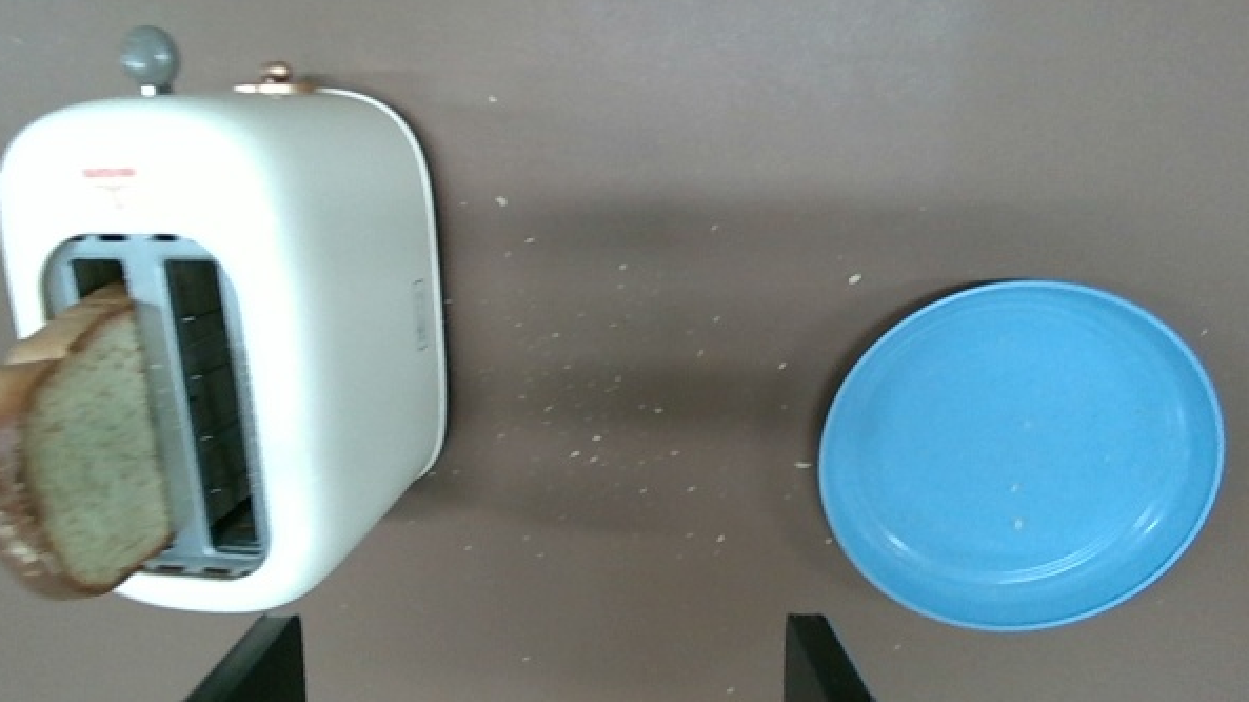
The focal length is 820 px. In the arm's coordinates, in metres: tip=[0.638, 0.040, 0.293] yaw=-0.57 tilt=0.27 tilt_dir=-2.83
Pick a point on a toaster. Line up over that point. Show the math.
Toaster: pixel (262, 218)
Spot straight below the gripper: (672, 278)
Gap right in the picture ≈ -0.143 m
Gap up in the picture ≈ 0.058 m
Picture right, in the arm's axes = (cos(yaw), sin(yaw)) = (cos(-0.57), sin(-0.57)) = (0.842, -0.540)
Picture up, in the arm's axes = (-sin(yaw), cos(yaw)) = (0.540, 0.842)
Move = gap right × picture right + gap up × picture up = -0.143 × (0.842, -0.540) + 0.058 × (0.540, 0.842) = (-0.089, 0.126) m
New position = tip + move = (0.638, 0.040) + (-0.089, 0.126) = (0.549, 0.166) m
Distance to move = √((-0.089)² + 0.126²) = 0.154 m
Lined up before the move (within 0.02 m)? 0.154 ≥ 0.02, so no
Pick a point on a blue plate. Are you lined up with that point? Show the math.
Blue plate: pixel (1020, 466)
Spot straight below the gripper: (672, 278)
Gap right in the picture ≈ 0.191 m
Gap up in the picture ≈ -0.100 m
Picture right, in the arm's axes = (cos(yaw), sin(yaw)) = (cos(-0.57), sin(-0.57)) = (0.842, -0.540)
Picture up, in the arm's axes = (-sin(yaw), cos(yaw)) = (0.540, 0.842)
Move = gap right × picture right + gap up × picture up = 0.191 × (0.842, -0.540) + (-0.100) × (0.540, 0.842) = (0.107, -0.187) m
New position = tip + move = (0.638, 0.040) + (0.107, -0.187) = (0.745, -0.147) m
Distance to move = √(0.107² + (-0.187)²) = 0.215 m
Lined up (within 0.02 m)? 0.215 ≥ 0.02, so no
